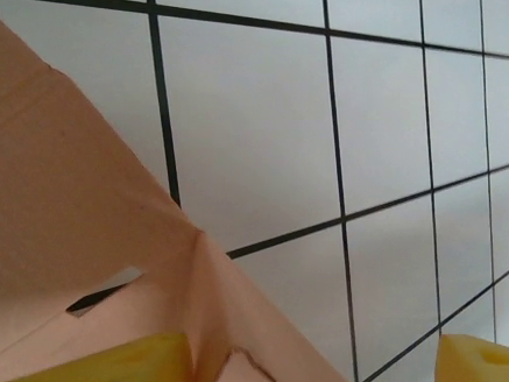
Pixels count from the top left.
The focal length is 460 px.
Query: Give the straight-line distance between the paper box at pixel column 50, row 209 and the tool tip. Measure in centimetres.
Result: 7.5 cm in a straight line.
